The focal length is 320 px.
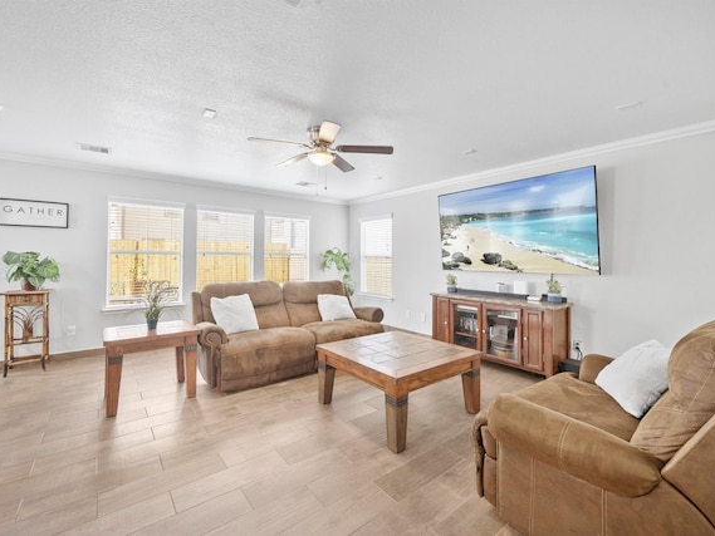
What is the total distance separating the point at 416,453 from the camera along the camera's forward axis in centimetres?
221

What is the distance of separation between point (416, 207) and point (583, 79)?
338 cm

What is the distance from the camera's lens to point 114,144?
3.53 m

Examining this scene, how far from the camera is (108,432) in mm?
2437

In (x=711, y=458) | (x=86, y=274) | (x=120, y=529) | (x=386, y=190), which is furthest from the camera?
(x=386, y=190)

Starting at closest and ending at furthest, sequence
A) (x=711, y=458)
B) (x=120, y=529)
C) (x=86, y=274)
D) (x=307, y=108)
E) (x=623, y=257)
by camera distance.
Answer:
(x=711, y=458) → (x=120, y=529) → (x=307, y=108) → (x=623, y=257) → (x=86, y=274)

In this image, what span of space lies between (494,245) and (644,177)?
1623 millimetres

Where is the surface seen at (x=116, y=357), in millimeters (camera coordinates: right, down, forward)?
(-2010, 743, 2699)

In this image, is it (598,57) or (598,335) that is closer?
(598,57)

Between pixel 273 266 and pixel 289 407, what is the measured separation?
3.52 m

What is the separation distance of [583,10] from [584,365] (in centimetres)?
218

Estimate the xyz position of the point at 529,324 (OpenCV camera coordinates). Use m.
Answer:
(1.93, 0.64, 3.65)

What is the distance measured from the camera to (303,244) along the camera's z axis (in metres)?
6.42

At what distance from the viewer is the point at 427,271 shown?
213 inches

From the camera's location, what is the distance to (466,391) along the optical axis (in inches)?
110

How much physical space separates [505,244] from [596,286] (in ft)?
3.56

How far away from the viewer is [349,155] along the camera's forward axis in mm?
3842

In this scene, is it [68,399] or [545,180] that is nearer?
[68,399]

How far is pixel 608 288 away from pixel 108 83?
4858 mm

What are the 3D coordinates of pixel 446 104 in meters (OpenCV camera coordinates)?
(0.71, -1.30, 2.59)

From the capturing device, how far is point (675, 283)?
3096 millimetres

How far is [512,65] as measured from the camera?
2076mm

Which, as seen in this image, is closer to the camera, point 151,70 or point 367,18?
point 367,18
